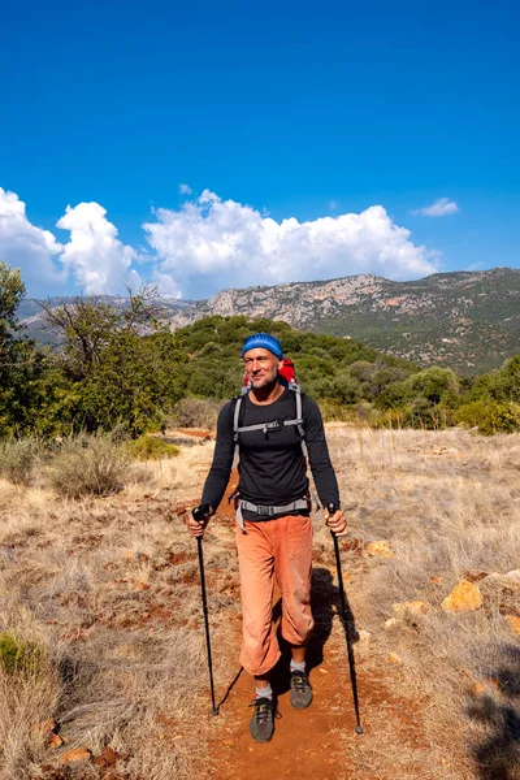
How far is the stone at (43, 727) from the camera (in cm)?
308.3
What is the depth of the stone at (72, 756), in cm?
292.4
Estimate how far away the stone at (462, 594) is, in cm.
442.2
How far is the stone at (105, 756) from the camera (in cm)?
296.3
